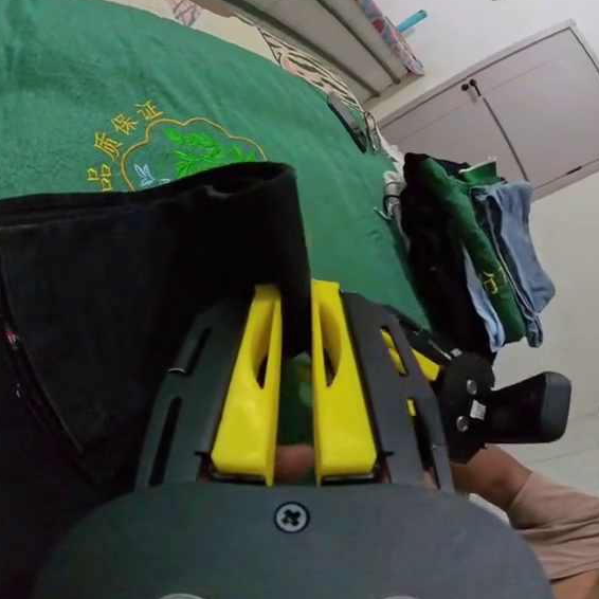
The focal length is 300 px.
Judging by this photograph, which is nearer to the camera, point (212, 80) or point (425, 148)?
point (212, 80)

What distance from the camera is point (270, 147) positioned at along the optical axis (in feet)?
1.229

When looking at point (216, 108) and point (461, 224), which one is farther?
point (461, 224)

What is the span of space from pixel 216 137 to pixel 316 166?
203 mm

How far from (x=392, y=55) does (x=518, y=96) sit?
3.135ft

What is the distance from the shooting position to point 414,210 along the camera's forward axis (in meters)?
0.618

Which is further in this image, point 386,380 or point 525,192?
point 525,192

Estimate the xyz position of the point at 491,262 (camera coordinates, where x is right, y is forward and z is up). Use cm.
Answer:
(38.4, 52.1, 7.1)

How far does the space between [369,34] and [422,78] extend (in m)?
0.796

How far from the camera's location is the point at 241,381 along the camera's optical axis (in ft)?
0.265

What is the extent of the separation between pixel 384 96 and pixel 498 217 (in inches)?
76.77

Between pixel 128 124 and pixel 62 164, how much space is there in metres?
0.082

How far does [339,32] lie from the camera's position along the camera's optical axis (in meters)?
1.092

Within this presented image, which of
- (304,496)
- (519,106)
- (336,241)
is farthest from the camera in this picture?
(519,106)

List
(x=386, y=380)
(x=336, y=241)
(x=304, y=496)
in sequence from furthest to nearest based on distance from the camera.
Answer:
1. (x=336, y=241)
2. (x=386, y=380)
3. (x=304, y=496)

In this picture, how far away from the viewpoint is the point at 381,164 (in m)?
0.763

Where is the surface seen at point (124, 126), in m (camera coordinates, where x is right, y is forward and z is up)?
(-0.159, 0.215, 0.155)

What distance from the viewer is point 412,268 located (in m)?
0.645

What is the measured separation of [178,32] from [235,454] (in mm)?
490

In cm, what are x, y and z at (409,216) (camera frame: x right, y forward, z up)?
(25.1, 63.9, 18.9)

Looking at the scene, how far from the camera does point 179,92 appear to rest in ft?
0.893

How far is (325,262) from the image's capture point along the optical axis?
0.380 meters

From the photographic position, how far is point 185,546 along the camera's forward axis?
4.1cm
